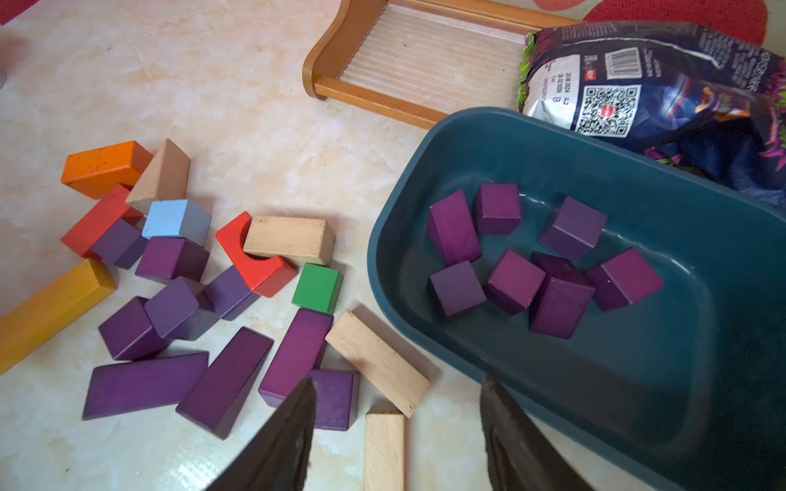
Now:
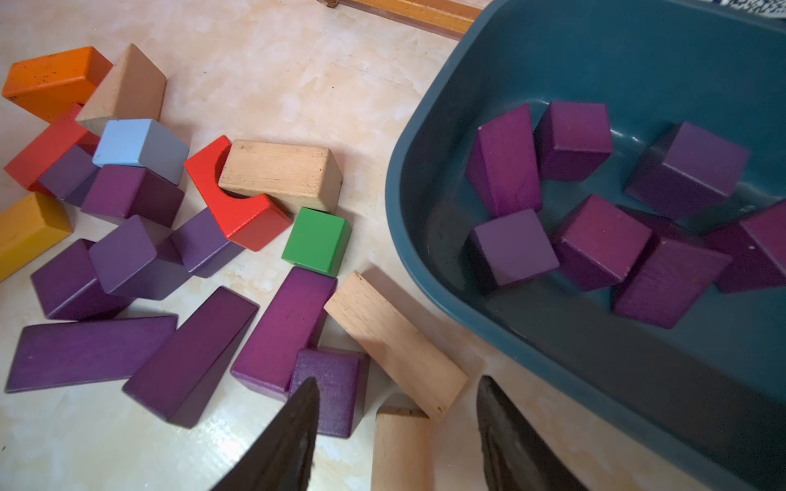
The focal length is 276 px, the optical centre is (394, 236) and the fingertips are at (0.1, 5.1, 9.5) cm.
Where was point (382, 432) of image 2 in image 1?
[371, 427]
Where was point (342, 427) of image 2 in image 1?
[342, 423]
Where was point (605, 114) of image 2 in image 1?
[517, 191]
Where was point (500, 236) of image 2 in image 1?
[447, 281]
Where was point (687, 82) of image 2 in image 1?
[566, 170]
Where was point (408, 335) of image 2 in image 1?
[387, 355]
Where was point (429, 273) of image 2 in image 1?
[395, 313]
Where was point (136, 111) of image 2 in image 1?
[172, 191]
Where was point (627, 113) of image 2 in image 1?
[535, 186]
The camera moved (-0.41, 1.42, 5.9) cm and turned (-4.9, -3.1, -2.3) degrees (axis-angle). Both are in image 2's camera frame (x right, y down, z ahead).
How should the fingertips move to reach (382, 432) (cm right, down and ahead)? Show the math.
In image 1: (371, 427)
Lens distortion: small, but non-square pixels can throw off triangulation
Depth ≈ 12.4 cm
Right of the camera ≈ -0.5 cm
Down from the camera ≈ 8.3 cm
From the fingertips = (right, down, depth) − fingertips = (-0.5, 8.3, 12.4) − (0.1, 5.1, 9.5) = (-0.6, 3.2, 2.9) cm
Is that point where the fingertips would close? no
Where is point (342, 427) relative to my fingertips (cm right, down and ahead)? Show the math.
In image 1: (342, 423)
Lens distortion: small, but non-square pixels can throw off triangulation
Depth ≈ 11.3 cm
Right of the camera ≈ -2.2 cm
Down from the camera ≈ 7.3 cm
From the fingertips = (right, down, depth) − fingertips = (-2.2, 7.3, 11.3) − (0.1, 5.1, 9.5) = (-2.3, 2.2, 1.8) cm
Is that point where the fingertips would close? no
